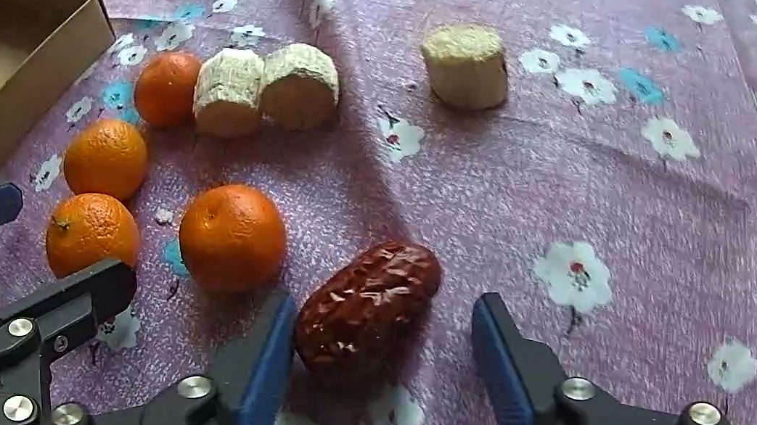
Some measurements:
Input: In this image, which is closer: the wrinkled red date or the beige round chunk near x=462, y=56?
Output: the wrinkled red date
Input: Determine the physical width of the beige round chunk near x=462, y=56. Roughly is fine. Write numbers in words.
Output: thirty millimetres
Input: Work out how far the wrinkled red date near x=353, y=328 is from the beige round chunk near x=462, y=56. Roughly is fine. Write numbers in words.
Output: one hundred six millimetres
